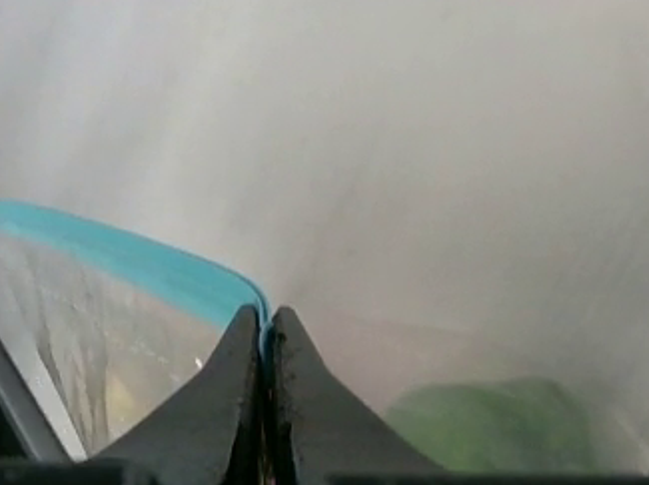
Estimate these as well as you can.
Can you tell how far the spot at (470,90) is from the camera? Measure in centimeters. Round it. Looks like 34 centimeters.
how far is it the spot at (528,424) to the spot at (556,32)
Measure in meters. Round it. Roughly 0.15 meters in a straight line.
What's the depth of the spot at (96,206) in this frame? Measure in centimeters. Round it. About 53 centimeters.
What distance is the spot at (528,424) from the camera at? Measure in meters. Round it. About 0.30 meters from the camera.
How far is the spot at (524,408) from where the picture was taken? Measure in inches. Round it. I'd estimate 12 inches.
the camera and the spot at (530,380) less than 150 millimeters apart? no
